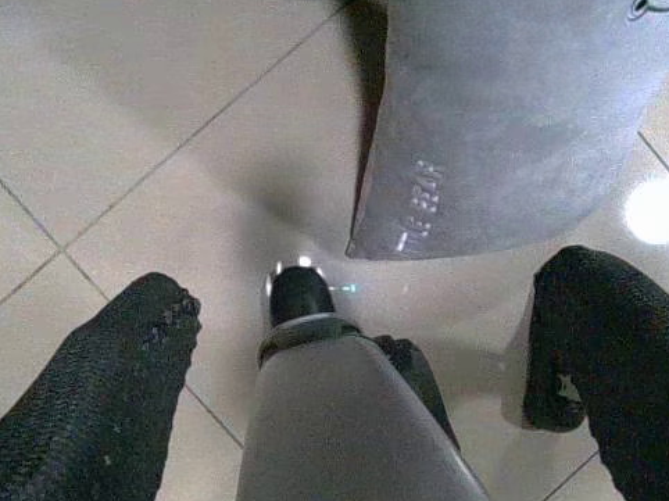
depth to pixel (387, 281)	23.8 inches.
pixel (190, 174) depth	23.4 inches.
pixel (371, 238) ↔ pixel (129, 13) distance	13.8 inches.
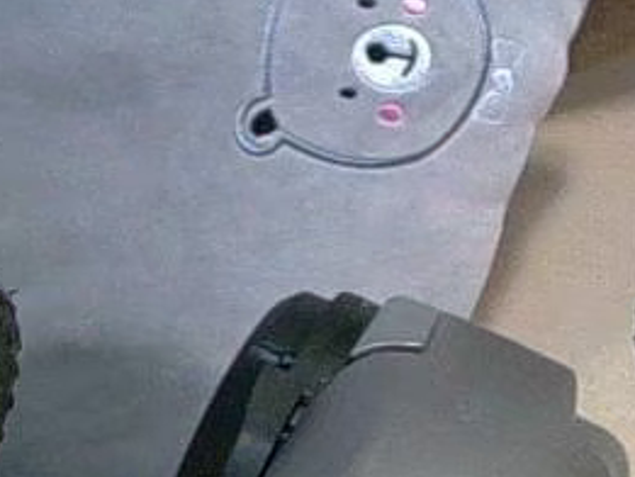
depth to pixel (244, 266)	12.0 inches.
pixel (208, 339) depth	12.2 inches.
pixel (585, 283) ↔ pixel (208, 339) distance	12.5 inches.
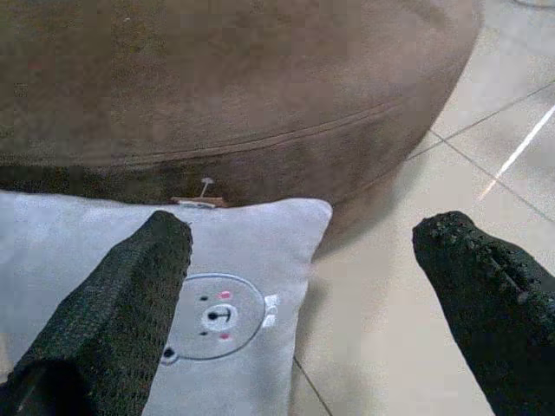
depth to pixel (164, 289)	3.3 inches.
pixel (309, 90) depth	11.5 inches.
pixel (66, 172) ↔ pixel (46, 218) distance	1.5 inches.
